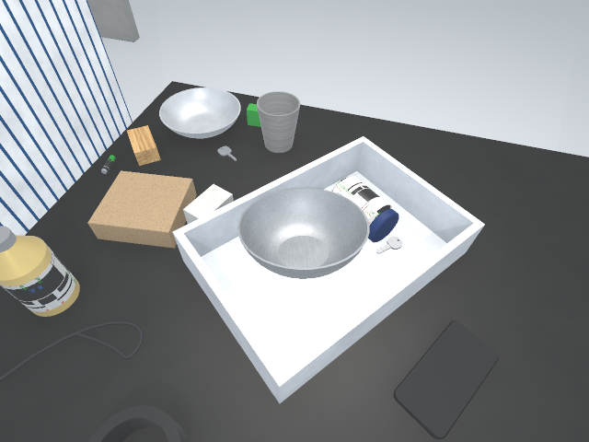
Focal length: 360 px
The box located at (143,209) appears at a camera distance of 58.2 centimetres.
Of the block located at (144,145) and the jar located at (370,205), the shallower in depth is the jar.
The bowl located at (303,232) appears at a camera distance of 56.6 centimetres.
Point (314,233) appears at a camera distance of 56.4 centimetres.
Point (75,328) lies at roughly 49.9 centimetres from the camera.
